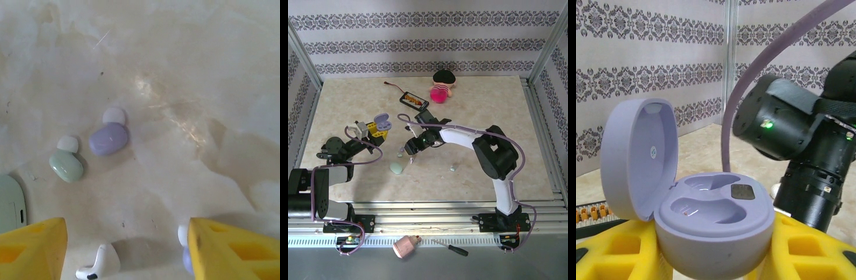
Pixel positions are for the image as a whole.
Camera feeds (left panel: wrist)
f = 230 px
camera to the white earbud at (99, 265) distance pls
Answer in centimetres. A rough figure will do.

12

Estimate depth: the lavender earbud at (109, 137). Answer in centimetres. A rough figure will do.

12

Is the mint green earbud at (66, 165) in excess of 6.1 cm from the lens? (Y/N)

Y.

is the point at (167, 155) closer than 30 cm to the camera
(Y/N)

Y.

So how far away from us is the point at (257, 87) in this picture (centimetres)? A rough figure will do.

11

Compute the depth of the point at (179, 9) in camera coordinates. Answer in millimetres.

120

